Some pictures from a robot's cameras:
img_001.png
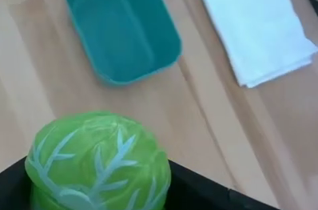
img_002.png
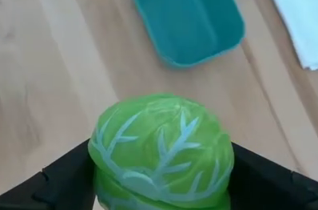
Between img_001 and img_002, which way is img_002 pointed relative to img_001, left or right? left
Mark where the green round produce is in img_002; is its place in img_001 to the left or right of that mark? left
